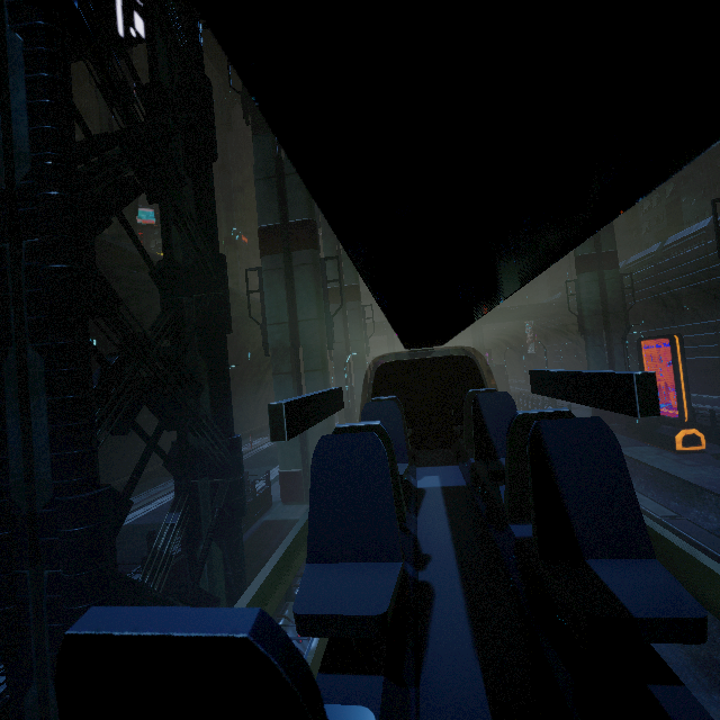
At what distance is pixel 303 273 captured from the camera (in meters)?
13.1

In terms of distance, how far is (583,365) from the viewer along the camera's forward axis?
48.5m

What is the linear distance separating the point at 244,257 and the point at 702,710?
63.6 metres

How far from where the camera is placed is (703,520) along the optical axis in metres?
10.6

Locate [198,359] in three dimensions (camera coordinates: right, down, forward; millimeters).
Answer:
(-2615, -9, 5832)

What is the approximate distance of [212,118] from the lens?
19.7 feet

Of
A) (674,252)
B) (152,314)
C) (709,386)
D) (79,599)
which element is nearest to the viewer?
(79,599)

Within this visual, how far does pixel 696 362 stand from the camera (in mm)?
29844

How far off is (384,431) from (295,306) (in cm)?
1121

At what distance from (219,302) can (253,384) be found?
31.8 meters

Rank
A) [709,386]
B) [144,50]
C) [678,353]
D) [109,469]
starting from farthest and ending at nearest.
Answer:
[144,50], [709,386], [109,469], [678,353]

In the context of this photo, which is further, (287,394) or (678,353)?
(678,353)

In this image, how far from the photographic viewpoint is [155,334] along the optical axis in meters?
5.43

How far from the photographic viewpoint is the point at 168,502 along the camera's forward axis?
14.6m

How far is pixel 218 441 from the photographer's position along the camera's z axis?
5.45 m

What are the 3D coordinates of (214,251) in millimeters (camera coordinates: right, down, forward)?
(-2393, -1783, 5914)

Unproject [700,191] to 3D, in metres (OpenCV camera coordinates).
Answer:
(42.66, -21.08, 45.12)

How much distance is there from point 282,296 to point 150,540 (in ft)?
27.4

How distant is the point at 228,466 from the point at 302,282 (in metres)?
8.61

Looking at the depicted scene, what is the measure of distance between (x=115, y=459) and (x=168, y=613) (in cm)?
2337

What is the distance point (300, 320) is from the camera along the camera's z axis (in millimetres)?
13031

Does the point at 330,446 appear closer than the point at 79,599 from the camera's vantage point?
Yes
